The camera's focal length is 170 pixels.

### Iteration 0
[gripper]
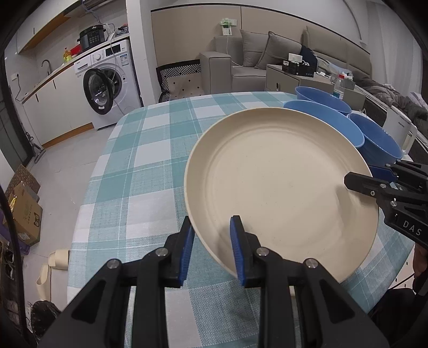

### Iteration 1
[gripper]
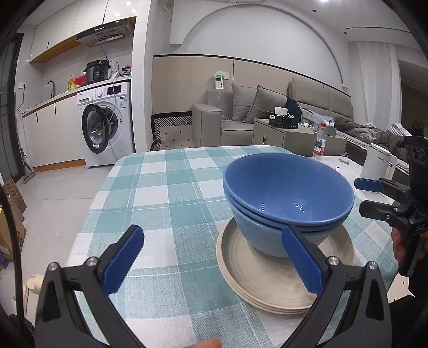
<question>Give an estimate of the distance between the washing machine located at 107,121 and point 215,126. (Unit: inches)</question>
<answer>Around 37.3 inches.</answer>
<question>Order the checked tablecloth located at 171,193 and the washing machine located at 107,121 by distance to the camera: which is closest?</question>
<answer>The checked tablecloth.</answer>
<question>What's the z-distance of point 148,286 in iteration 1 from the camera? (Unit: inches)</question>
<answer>Around 6.4 inches.</answer>
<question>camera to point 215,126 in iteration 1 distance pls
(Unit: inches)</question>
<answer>Around 53.9 inches.</answer>
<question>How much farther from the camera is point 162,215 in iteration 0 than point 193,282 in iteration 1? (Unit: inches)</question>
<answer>1.6 inches.</answer>
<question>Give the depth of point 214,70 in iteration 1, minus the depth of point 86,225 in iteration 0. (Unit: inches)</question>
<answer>61.9 inches.</answer>
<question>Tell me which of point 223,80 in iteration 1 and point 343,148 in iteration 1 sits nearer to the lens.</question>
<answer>Point 343,148 in iteration 1.</answer>
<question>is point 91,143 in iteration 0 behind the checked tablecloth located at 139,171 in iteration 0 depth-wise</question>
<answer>Yes.</answer>
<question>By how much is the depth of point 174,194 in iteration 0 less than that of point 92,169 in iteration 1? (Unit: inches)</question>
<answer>46.4 inches.</answer>
